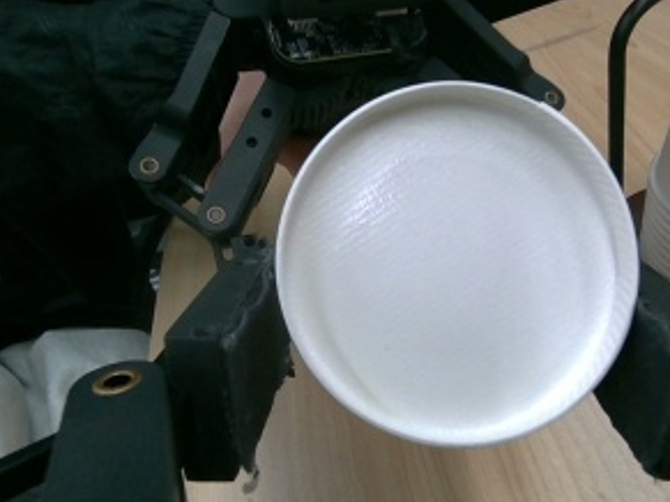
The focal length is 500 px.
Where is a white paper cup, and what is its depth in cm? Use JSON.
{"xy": [459, 263], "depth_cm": 7.7}
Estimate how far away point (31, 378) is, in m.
0.301
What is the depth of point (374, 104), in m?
0.074
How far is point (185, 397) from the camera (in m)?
0.068
